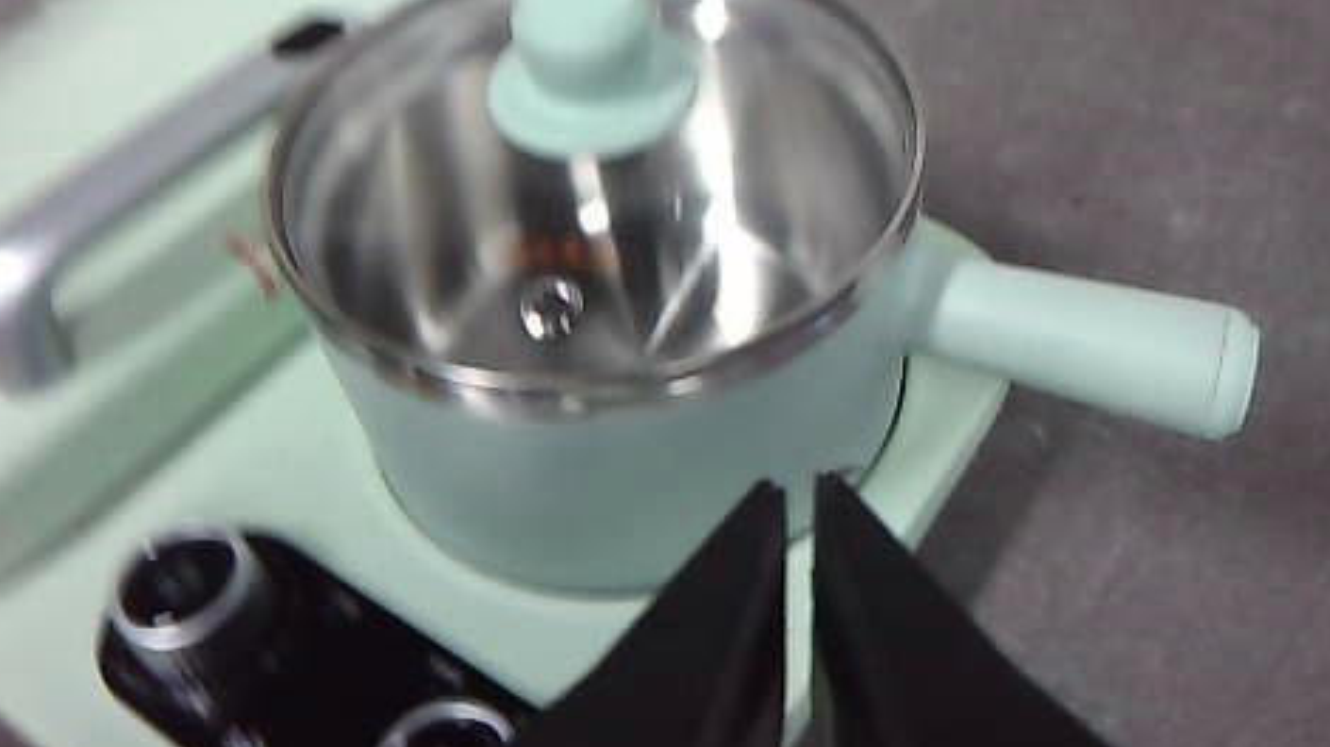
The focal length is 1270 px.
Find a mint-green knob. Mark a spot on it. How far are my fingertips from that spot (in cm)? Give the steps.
Where the fingertips would meet: at (802, 523), depth ≈ 12.3 cm
Mint-green knob: at (590, 77), depth ≈ 28.7 cm
Forward = object depth - fingertip depth = 28.7 - 12.3 = 16.4 cm
Right of the fingertips ≈ -4.6 cm
Down from the fingertips ≈ -6.1 cm
Total distance = √(forward² + right² + down²) = √(16.4² + (-4.6)² + (-6.1)²) = 18.1 cm
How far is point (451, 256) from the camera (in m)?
0.357
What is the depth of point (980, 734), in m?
0.077
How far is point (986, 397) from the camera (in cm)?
36.8
